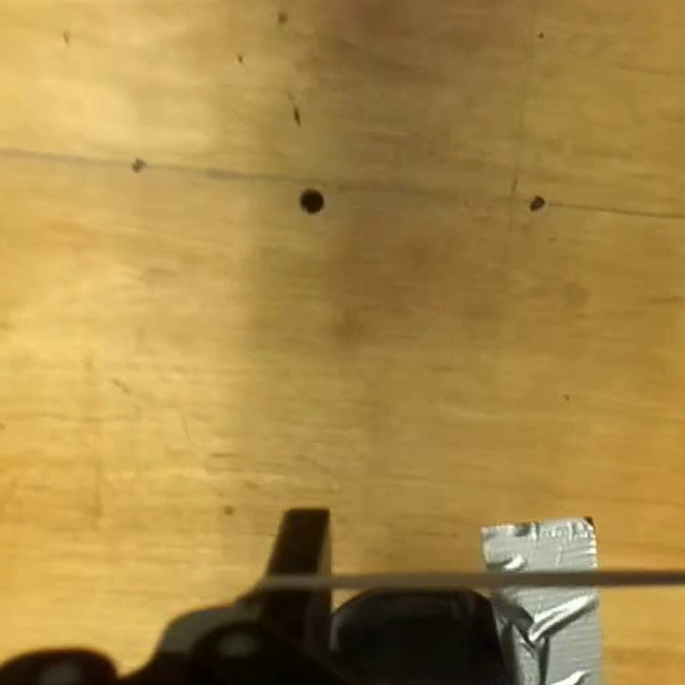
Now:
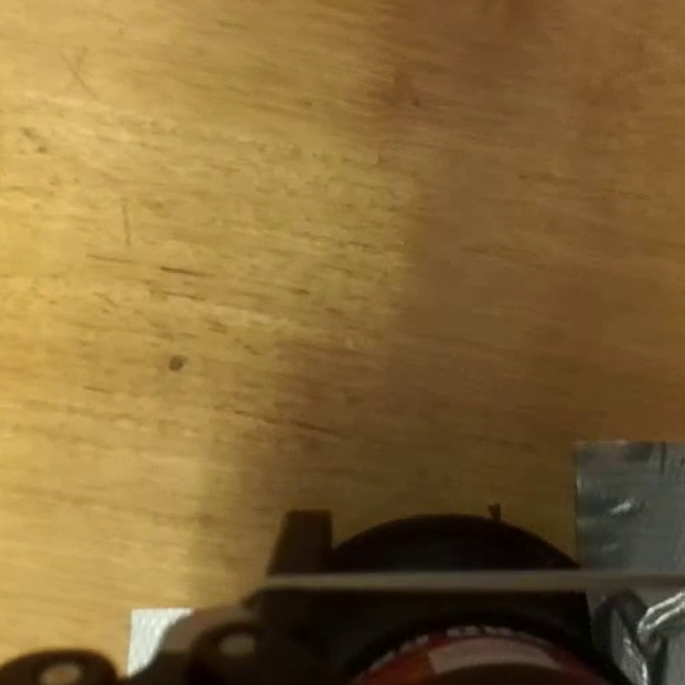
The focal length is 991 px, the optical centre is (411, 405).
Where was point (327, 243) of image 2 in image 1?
[313, 427]
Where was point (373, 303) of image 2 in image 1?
[346, 459]
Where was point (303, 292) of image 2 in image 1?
[302, 458]
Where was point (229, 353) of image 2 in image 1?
[260, 500]
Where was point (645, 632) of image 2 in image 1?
[534, 636]
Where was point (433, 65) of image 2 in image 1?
[367, 305]
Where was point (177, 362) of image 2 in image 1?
[229, 510]
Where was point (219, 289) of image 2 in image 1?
[249, 463]
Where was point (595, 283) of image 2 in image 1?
[485, 430]
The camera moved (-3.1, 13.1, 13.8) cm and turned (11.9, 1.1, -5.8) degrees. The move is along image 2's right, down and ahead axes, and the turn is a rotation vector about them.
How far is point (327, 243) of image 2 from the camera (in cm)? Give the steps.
Same point in image 1: (313, 427)
Lens distortion: small
Without the rotation = (313, 427) rotated by (-11.9, -1.1, 5.8) degrees = (279, 625)
Shift in y = 625 - 243 = 382 px
Pixels from centre = 625 - 405 = 220 px
Depth = (focal length * move down - pixels from centre * move ahead) / shift = (991 * 13.1 - 220 * 13.8) / 382 = (12982.1 - 3036) / 382 = 9946.1 / 382 = 26.0 cm
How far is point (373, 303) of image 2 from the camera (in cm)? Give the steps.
Same point in image 1: (346, 459)
Lens distortion: small
Without the rotation = (346, 459) rotated by (-11.9, -1.1, 5.8) degrees = (308, 663)
Shift in y = 663 - 303 = 360 px
Pixels from centre = 663 - 405 = 258 px
Depth = (focal length * move down - pixels from centre * move ahead) / shift = (991 * 13.1 - 258 * 13.8) / 360 = (12982.1 - 3560.4) / 360 = 9421.7 / 360 = 26.2 cm
